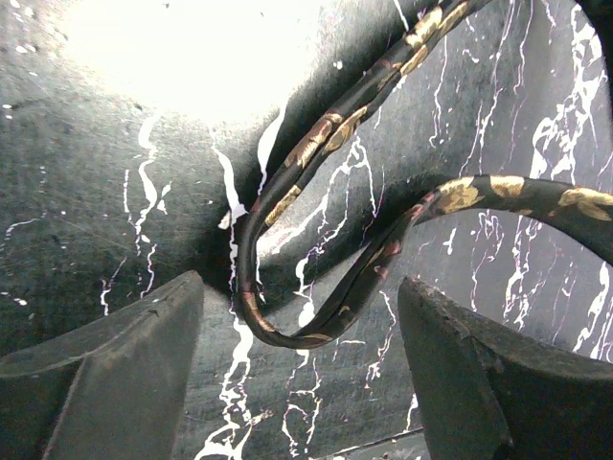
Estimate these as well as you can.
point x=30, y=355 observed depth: 75 mm
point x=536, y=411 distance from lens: 61 mm
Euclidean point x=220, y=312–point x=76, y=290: 58 mm
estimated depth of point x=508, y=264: 282 mm
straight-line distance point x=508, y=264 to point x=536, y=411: 244 mm
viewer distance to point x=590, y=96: 282 mm
